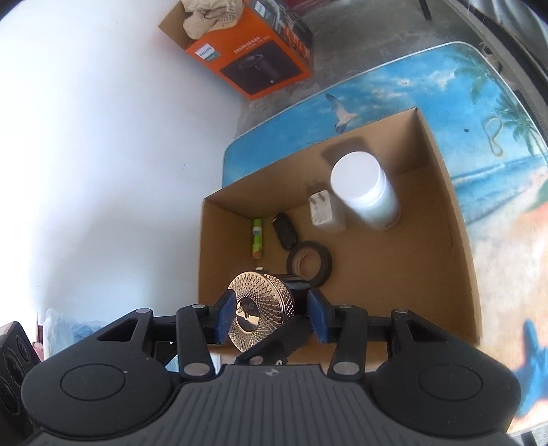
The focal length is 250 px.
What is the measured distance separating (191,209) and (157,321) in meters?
1.00

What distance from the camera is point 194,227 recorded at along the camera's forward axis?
1035mm

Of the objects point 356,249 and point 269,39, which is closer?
point 356,249

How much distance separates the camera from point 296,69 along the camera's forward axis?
42.46 inches

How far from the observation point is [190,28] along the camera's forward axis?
845mm

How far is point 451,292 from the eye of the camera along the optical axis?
0.743 ft

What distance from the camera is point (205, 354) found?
0.06 meters

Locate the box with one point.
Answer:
(445,205)

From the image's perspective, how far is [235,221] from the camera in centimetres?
39.7

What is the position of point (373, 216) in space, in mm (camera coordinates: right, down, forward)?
(105, -19, 251)

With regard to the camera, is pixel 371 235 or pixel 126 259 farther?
pixel 126 259

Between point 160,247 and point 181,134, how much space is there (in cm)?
50.5

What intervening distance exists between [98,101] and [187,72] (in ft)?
1.71

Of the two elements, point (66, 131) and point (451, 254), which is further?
point (66, 131)

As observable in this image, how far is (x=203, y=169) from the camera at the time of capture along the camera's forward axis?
1.11 m

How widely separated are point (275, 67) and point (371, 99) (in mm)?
947

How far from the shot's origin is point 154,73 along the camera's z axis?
2.978 feet

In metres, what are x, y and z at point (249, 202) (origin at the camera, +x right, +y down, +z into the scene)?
(-0.033, -0.046, 0.370)
